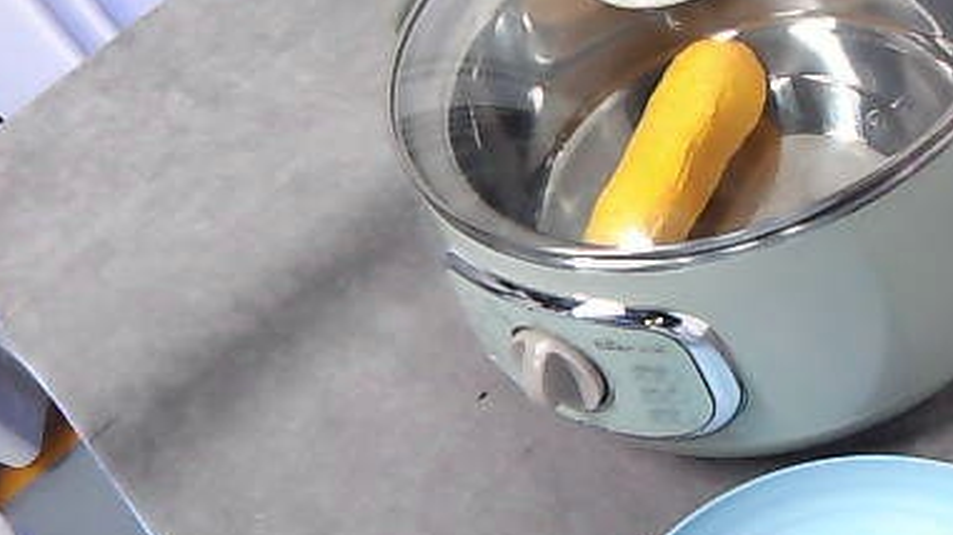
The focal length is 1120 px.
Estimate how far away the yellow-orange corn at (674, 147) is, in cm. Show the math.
True size: about 4.2 cm
Edge pixels: (636, 127), (727, 175)
Apparent size = sqrt((727 - 636)^2 + (175 - 127)^2) = 103 px
Depth = focal length * true size / apparent size = 1120 * 4.2 / 103 = 45.7 cm
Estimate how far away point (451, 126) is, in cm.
43.6
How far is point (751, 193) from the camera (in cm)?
49.0
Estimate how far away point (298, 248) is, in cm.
61.1
